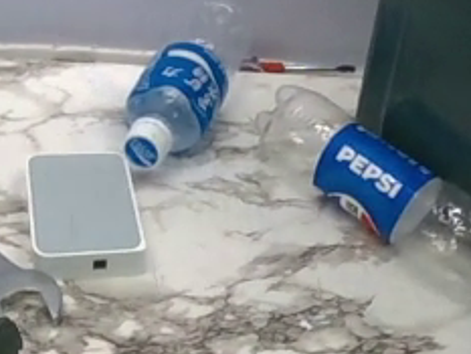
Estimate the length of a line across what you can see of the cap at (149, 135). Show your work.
Actual span ≈ 3.5 cm
Edges: (149, 118), (149, 168)
Span in pixels = 168 - 118 = 50 px
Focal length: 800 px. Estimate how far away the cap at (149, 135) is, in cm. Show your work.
Distance from the camera = focal length · actual span / span in pixels = 800 · 3.5 / 50 = 56.0 cm
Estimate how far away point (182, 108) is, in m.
0.575
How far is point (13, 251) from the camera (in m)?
0.508
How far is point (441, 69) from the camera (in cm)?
53.7
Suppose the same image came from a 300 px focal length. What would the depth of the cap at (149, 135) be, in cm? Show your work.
Distance from the camera = focal length · actual span / span in pixels = 300 · 3.5 / 50 = 21.0 cm
